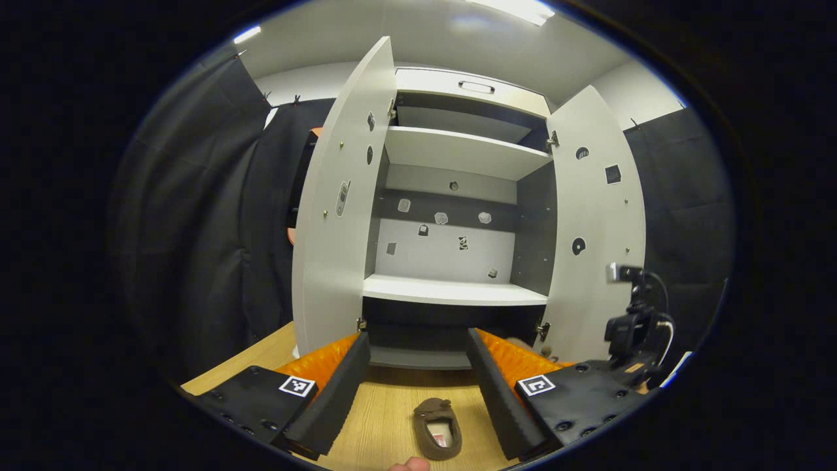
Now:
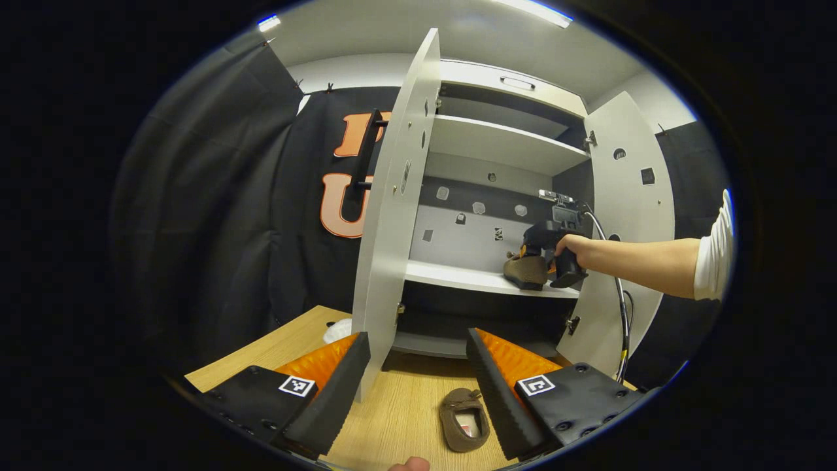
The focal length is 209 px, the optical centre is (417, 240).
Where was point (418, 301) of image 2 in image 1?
[381, 316]
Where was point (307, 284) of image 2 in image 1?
[280, 300]
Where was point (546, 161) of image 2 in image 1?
[508, 166]
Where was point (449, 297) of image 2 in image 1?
[416, 309]
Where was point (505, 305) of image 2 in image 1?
[472, 315]
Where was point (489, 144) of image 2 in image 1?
[447, 153]
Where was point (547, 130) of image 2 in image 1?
[509, 134]
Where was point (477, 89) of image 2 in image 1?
[434, 97]
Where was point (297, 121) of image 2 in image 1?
[263, 136]
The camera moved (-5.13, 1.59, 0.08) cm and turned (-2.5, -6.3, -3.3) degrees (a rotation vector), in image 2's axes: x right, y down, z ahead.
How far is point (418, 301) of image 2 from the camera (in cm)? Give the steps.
Same point in image 1: (381, 316)
Lens distortion: too large to triangulate
Depth ≈ 69.1 cm
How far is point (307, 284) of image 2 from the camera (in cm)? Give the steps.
Same point in image 1: (280, 300)
Lens distortion: too large to triangulate
Depth ≈ 93.6 cm
